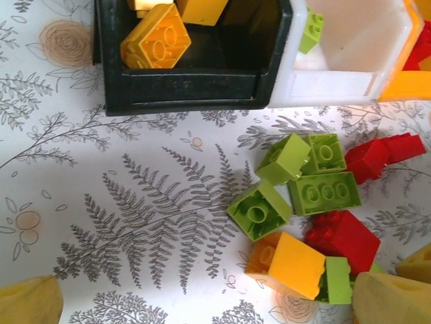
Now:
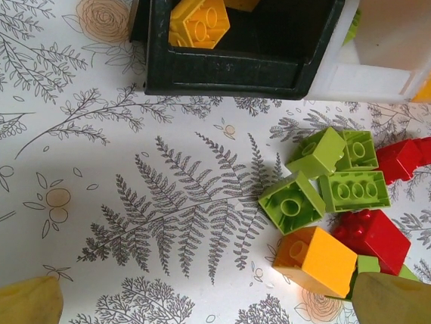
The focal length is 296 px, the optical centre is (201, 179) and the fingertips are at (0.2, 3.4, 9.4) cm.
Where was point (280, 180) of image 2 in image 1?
[249, 187]
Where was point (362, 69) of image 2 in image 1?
[322, 75]
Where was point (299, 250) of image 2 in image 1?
[268, 255]
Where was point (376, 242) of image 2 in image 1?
[345, 243]
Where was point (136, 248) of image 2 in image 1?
[107, 264]
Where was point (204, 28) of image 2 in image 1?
[163, 47]
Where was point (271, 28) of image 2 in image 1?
[232, 41]
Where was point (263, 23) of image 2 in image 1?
[226, 36]
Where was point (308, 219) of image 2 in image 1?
[275, 224]
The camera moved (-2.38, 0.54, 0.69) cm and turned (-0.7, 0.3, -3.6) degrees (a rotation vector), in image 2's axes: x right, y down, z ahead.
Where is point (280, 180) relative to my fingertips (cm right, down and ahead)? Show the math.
In image 1: (249, 187)
Lens distortion: small
Without the rotation = (249, 187) rotated by (0.7, -0.3, 3.6) degrees = (247, 186)
Disparity in x = 247 - 280 = -33 px
Pixels from centre = 247 - 201 = 46 px
Depth = (focal length * move right - pixels from centre * move ahead) / disparity = (296 * (-2.38) - 46 * 0.69) / (-33) = (-704.48 - 31.74) / (-33) = -736.22 / (-33) = 22.3 cm
Right of the camera = (x - centre x) * depth / focal length = (280 - 201) * 22.3 / 296 = 6.0 cm
Down from the camera = (y - centre y) * depth / focal length = (180 - 179) * 22.3 / 296 = 0.1 cm
Offset = (right, down, depth) - fingertips = (6.0, 0.1, 22.3) - (0.2, 3.4, 9.4) = (5.8, -3.3, 12.9) cm
Between the fingers? no
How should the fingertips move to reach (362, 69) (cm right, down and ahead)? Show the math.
In image 1: (322, 75)
Lens distortion: small
Without the rotation = (322, 75) rotated by (0.7, -0.3, 3.6) degrees = (327, 79)
Disparity in x = 327 - 362 = -35 px
Pixels from centre = 327 - 201 = 126 px
Depth = (focal length * move right - pixels from centre * move ahead) / disparity = (296 * (-2.38) - 126 * 0.69) / (-35) = (-704.48 - 86.94) / (-35) = -791.42 / (-35) = 22.6 cm
Right of the camera: about 12.5 cm
Down from the camera: about -8.6 cm
Offset = (right, down, depth) - fingertips = (12.5, -8.6, 22.6) - (0.2, 3.4, 9.4) = (12.3, -12.0, 13.2) cm
Between the fingers? no
